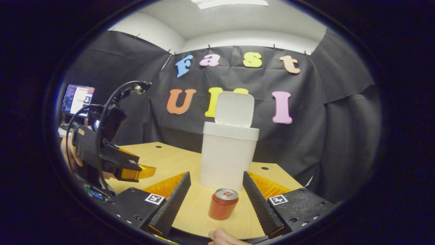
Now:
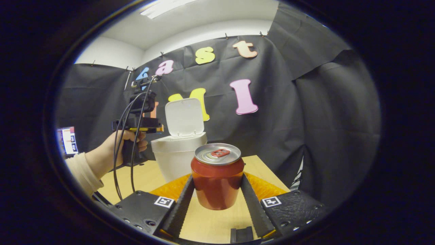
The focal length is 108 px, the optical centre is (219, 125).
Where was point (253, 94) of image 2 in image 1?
[290, 107]
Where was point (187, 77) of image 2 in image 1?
[231, 74]
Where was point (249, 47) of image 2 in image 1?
[294, 63]
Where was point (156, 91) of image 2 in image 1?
[197, 80]
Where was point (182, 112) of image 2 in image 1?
[233, 104]
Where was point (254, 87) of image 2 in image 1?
[292, 101]
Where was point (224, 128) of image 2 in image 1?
hidden
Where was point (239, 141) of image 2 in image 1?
[267, 147]
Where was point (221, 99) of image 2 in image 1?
[260, 104]
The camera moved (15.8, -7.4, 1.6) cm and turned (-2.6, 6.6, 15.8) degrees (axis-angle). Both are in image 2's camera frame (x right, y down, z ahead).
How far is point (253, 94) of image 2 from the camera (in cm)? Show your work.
Same point in image 1: (290, 107)
Lens distortion: too large to triangulate
Depth ≈ 74.9 cm
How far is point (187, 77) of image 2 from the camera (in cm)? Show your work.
Same point in image 1: (231, 74)
Lens distortion: too large to triangulate
Depth ≈ 87.1 cm
